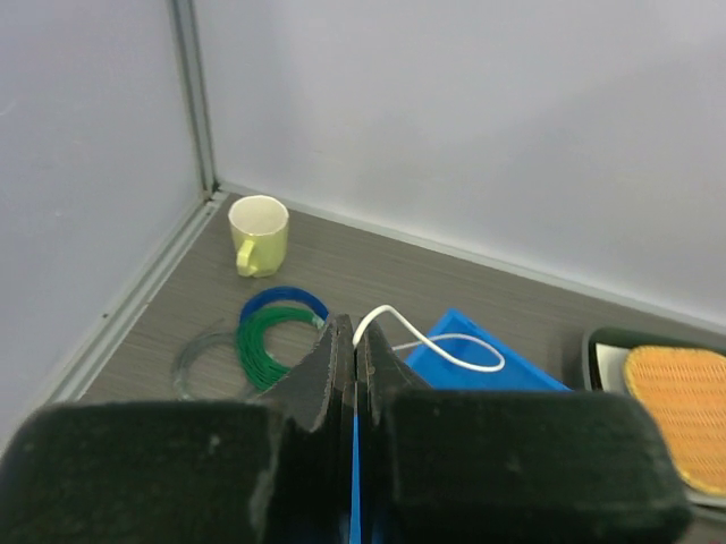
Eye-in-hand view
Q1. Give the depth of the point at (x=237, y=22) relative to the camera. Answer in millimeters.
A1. About 626 millimeters from the camera.

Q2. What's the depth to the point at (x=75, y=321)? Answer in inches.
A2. 23.7 inches, roughly.

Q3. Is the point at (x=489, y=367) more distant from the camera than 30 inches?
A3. no

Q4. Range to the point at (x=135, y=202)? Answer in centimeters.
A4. The depth is 65.7 centimeters.

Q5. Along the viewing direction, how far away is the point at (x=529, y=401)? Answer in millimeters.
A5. The depth is 35 millimeters.

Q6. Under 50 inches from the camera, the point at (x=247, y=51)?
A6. yes

